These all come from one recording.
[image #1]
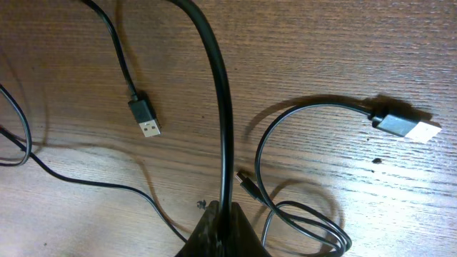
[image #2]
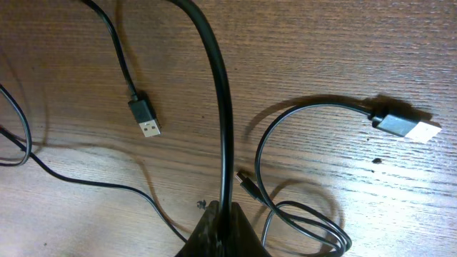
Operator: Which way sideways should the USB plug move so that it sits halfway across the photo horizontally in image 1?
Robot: Right.
